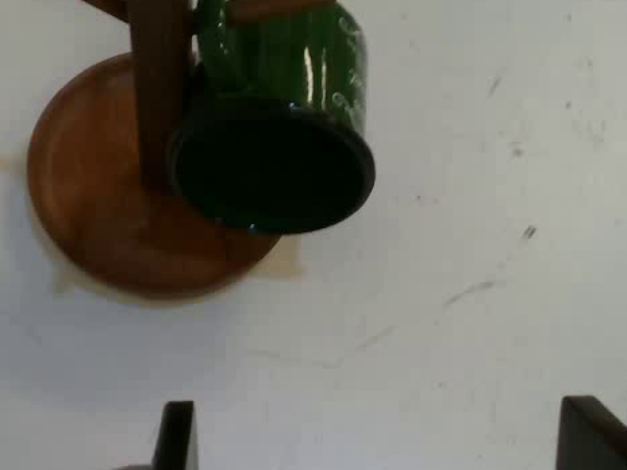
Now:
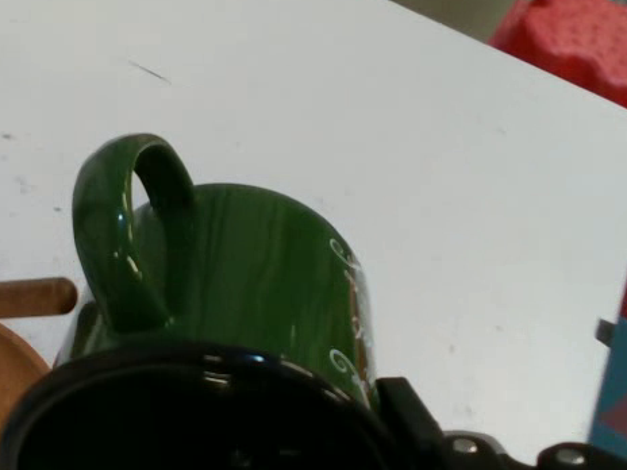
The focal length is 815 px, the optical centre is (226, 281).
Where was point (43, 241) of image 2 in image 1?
out of view
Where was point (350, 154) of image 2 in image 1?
out of view
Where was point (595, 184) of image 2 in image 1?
out of view
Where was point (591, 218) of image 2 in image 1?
out of view
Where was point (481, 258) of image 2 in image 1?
out of view
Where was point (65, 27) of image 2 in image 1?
out of view
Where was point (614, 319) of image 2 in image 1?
out of view
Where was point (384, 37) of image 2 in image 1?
out of view
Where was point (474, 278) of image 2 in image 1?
out of view
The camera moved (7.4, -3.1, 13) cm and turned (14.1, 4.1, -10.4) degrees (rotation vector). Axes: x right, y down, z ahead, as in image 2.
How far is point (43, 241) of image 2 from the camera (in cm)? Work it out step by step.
Match in image 1: out of view, so can't triangulate
Depth ≈ 41.1 cm
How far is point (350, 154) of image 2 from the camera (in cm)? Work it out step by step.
Match in image 1: out of view, so can't triangulate
Depth ≈ 48.8 cm
